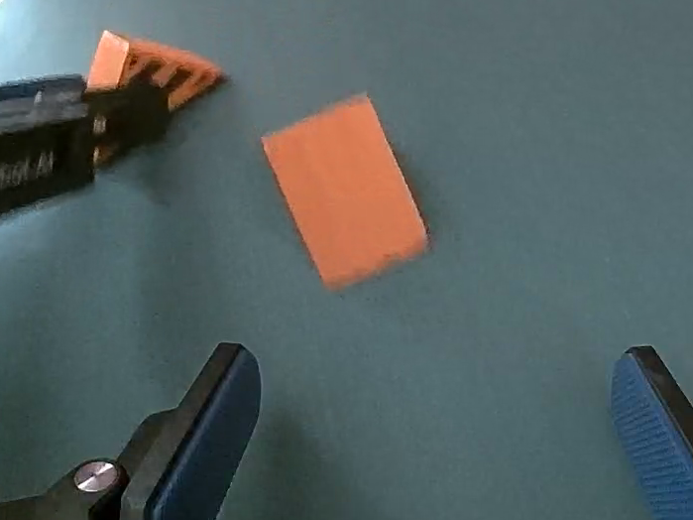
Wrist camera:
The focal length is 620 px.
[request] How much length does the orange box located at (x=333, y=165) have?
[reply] 4 centimetres
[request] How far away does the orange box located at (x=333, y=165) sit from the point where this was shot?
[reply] 15 centimetres
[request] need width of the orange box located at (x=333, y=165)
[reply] 3 centimetres
